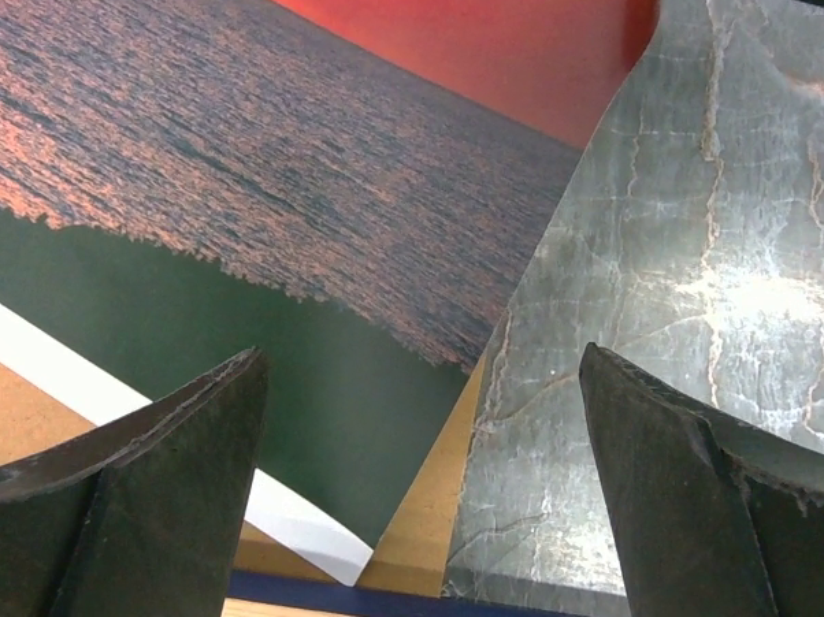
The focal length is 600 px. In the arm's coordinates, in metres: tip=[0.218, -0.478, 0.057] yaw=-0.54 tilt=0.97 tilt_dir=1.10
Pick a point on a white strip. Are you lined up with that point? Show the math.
White strip: at (30, 353)
Spot straight below the gripper: (438, 360)
Error right in the image: about -0.138 m
Error up in the image: about 0.001 m
Image right, in the arm's axes = (cos(yaw), sin(yaw)) = (cos(-0.54), sin(-0.54)) = (0.858, -0.514)
Image up, in the arm's axes = (-sin(yaw), cos(yaw)) = (0.514, 0.858)
Move = error right * image right + error up * image up = -0.138 * (0.858, -0.514) + 0.001 * (0.514, 0.858) = (-0.118, 0.072) m
Goal = tip + move = (0.218, -0.478) + (-0.118, 0.072) = (0.100, -0.406) m
Length of the move = sqrt((-0.118)^2 + 0.072^2) = 0.138 m
Lined up (within 0.02 m)? 0.138 >= 0.02, so no
